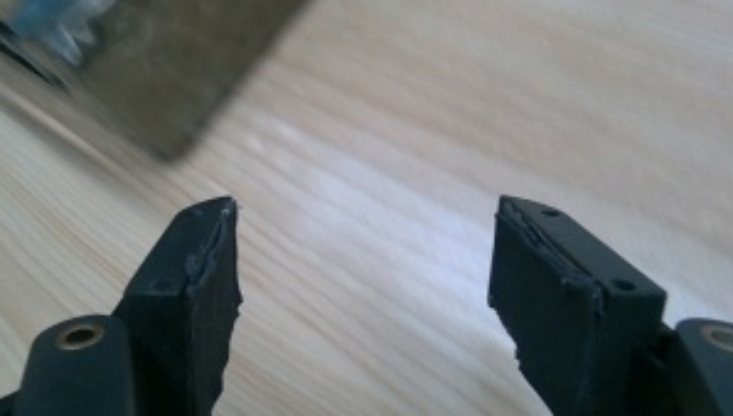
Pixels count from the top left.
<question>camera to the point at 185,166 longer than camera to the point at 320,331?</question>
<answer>Yes.</answer>
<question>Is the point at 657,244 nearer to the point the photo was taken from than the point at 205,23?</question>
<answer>Yes.</answer>
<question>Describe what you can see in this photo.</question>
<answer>Two black gripper fingers reach in from the bottom of the view, held apart with nothing between them. Below them is a light, wood-grained surface. A blurry brownish object with a rounded corner is partly in view at the top left, with something bluish and shiny on it.</answer>
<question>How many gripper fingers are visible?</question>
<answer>There are two gripper fingers.</answer>
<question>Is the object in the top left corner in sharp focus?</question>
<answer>No, it looks blurry.</answer>
